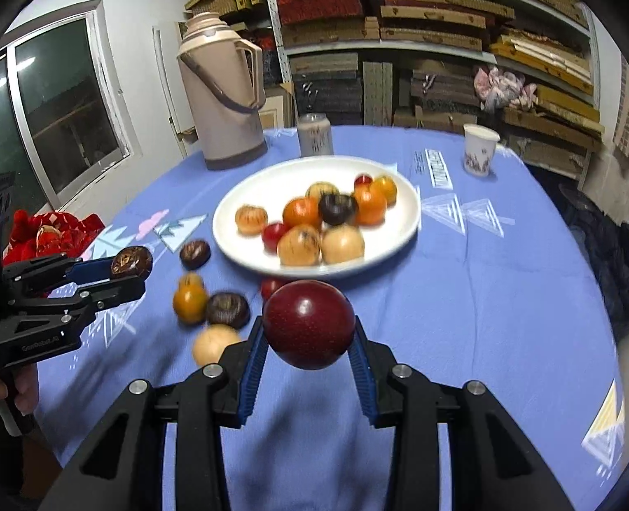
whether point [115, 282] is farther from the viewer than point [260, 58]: Nope.
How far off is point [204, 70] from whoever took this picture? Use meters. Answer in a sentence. The camera is 0.366 m from point [204, 70].
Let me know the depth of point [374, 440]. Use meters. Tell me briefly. About 0.138 m.
